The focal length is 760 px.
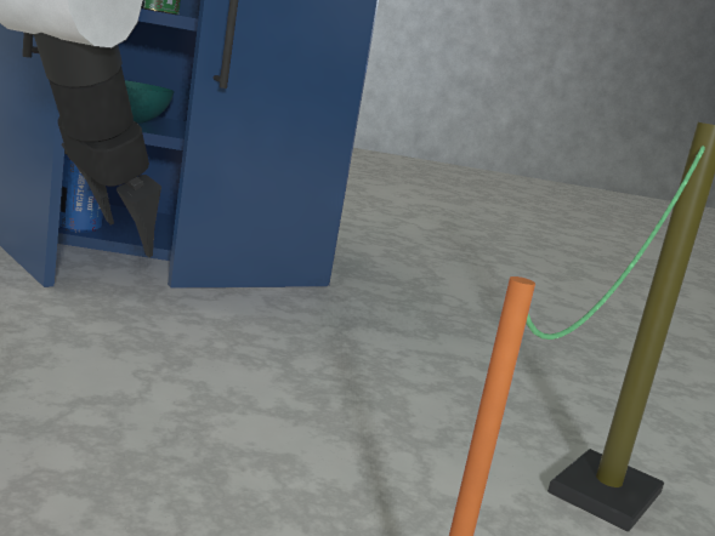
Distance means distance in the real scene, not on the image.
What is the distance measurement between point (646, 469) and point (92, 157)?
25.08 inches

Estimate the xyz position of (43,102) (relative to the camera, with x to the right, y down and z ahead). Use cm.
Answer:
(-40.9, -21.6, 98.0)

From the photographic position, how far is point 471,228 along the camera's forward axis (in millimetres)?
1960

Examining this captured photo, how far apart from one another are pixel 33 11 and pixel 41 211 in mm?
502

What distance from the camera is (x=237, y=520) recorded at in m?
0.599

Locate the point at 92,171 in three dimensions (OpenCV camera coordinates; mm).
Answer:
(-231, -84, 660)

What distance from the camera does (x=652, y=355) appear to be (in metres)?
0.696

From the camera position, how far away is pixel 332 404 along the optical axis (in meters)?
0.829

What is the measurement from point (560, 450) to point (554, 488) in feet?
0.339

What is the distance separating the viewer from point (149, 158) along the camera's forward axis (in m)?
1.431

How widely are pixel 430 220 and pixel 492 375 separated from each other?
1.564m

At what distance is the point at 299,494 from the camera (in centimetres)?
65.0

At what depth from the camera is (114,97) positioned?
625 millimetres

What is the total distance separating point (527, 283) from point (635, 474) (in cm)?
44.4

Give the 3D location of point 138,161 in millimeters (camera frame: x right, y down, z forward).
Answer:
(-192, -94, 665)

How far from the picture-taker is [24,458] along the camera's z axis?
0.627 m

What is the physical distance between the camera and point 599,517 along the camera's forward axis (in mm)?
700
